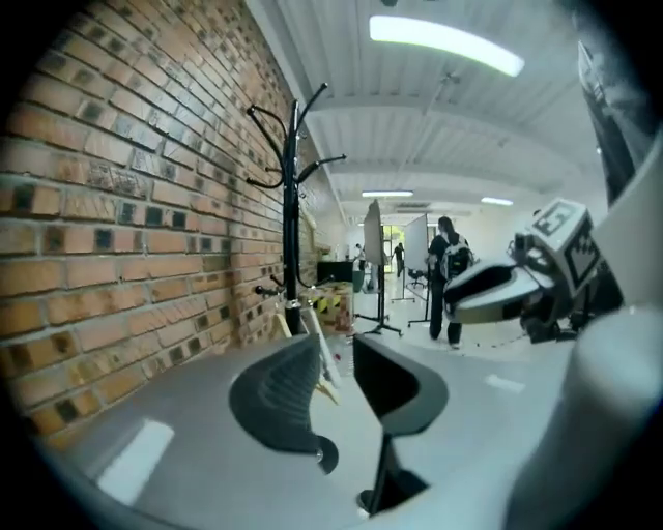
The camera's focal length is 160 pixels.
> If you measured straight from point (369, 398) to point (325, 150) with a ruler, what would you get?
~283.2 cm.
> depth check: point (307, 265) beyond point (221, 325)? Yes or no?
Yes.
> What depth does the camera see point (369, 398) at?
~8.4 cm.
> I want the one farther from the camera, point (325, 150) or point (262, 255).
Point (325, 150).
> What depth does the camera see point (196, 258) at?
~36.8 cm.
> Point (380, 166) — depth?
~257.5 cm.
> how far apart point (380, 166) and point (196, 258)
~308.1 cm.
